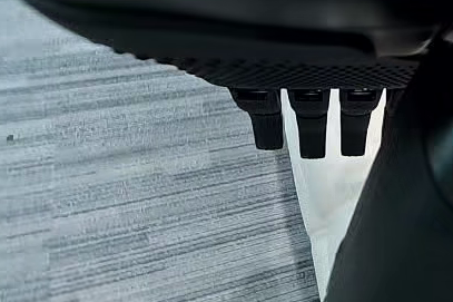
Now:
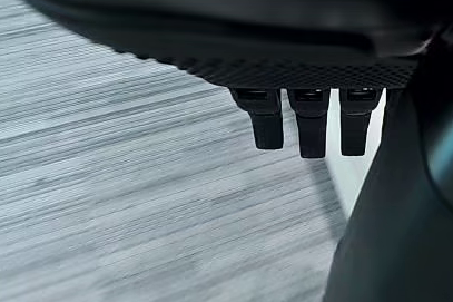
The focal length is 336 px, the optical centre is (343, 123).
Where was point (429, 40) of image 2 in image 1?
on the gripper
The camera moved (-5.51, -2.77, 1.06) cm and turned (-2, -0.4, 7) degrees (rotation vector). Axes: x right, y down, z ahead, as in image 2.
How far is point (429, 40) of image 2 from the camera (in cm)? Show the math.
In image 1: it moves with the camera, so can't triangulate
Depth ≈ 6.2 cm
